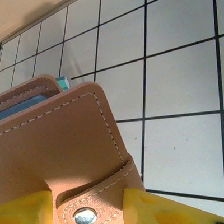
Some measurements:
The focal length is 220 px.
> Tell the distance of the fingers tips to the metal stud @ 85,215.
6 millimeters
